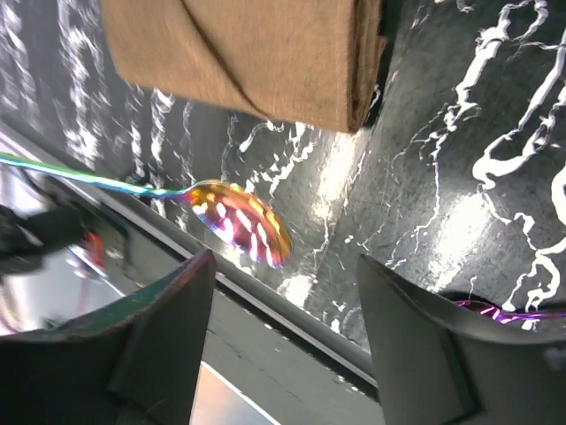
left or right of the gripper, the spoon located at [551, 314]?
right

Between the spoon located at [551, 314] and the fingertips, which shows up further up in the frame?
the fingertips

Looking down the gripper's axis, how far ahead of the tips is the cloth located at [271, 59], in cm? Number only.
14.8

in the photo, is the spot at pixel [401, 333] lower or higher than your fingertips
lower

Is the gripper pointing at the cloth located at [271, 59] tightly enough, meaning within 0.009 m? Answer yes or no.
no

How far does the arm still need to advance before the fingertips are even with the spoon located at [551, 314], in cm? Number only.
0.7

